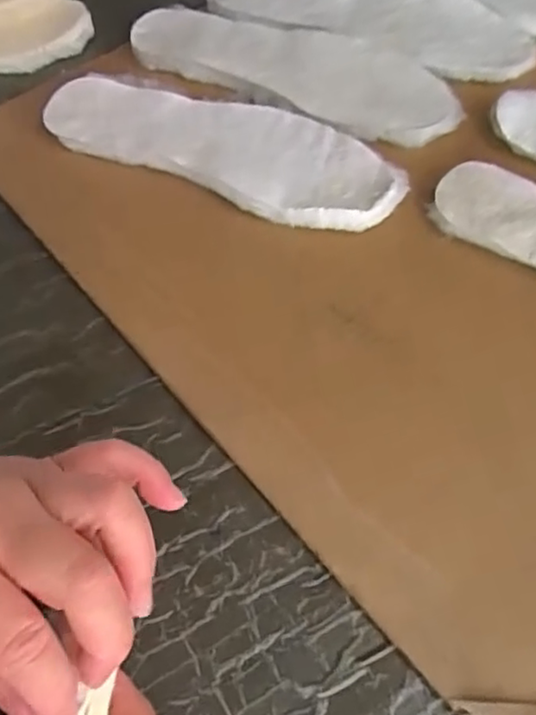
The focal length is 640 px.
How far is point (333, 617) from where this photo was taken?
335 mm

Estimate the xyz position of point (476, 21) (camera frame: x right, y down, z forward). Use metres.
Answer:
(0.178, -0.287, 0.552)

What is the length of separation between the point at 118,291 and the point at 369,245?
0.581 ft

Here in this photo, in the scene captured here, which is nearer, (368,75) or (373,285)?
(373,285)

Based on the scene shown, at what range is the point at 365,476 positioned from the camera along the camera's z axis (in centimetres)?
36.5

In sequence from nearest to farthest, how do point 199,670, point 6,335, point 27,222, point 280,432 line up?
point 199,670 < point 280,432 < point 6,335 < point 27,222

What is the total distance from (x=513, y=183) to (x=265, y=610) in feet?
1.086

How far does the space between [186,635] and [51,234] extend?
0.295 metres

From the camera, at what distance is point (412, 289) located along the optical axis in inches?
16.82

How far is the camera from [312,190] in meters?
0.454

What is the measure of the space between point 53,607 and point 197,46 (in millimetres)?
490

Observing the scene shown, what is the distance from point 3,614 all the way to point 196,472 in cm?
18.5

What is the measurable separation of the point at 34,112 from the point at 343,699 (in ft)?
1.573

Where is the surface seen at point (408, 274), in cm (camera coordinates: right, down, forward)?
(9.5, -5.6, 43.3)

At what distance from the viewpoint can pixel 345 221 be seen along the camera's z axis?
0.445 meters

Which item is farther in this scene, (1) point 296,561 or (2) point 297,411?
(2) point 297,411

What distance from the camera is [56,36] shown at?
560 mm

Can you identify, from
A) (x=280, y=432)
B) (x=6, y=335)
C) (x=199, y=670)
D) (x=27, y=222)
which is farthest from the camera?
(x=27, y=222)

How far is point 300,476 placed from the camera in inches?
14.46

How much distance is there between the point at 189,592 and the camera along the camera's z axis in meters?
0.340

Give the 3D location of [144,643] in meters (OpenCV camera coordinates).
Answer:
(-0.064, 0.148, 0.325)

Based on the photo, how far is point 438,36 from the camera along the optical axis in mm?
548

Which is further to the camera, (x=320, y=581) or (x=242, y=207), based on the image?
(x=242, y=207)
